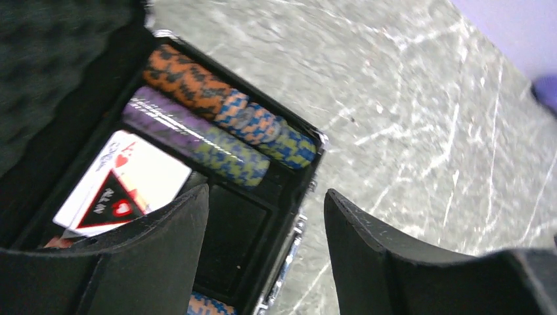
Query: How far should I advance the hand so its fingertips are level with the dark red triangle @ 108,203?
Result: 1.6 inches
Query: Which way, and how far, should the hand shift sideways to be centered on the dark red triangle @ 108,203?
Result: left 5.4 inches
